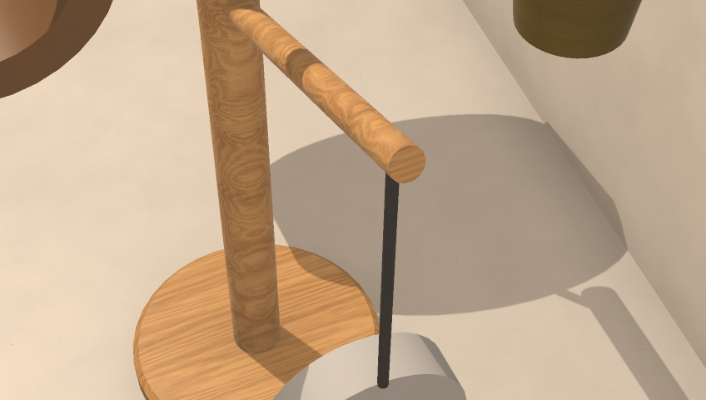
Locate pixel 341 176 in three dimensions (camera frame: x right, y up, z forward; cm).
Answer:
(-0.6, 1.3, 67.8)

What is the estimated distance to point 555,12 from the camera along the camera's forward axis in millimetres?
447

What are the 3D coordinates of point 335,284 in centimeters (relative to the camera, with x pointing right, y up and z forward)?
(-0.9, -4.3, 60.7)

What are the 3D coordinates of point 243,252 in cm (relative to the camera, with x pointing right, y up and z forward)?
(-4.8, -2.3, 52.2)

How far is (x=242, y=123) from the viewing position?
0.47m

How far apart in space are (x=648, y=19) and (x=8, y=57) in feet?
0.98

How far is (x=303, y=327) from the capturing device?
58.9 cm

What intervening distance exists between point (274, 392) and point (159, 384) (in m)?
0.06

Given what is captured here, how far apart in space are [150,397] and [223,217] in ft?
0.35

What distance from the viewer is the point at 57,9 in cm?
41.1

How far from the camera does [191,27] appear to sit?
2.511 ft

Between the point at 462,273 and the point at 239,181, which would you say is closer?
the point at 239,181

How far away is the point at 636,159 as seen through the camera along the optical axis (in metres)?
0.61

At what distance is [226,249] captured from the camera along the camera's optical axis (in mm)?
529

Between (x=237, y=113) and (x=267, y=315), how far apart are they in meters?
0.13

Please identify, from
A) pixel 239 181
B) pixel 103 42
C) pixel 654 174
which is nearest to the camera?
pixel 239 181

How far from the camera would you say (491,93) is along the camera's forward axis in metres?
0.72

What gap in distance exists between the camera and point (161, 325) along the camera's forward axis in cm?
58.9

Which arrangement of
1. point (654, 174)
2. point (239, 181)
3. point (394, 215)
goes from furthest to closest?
point (654, 174)
point (239, 181)
point (394, 215)

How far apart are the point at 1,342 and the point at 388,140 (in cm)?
35.3

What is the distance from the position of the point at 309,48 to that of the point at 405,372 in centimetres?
38.7
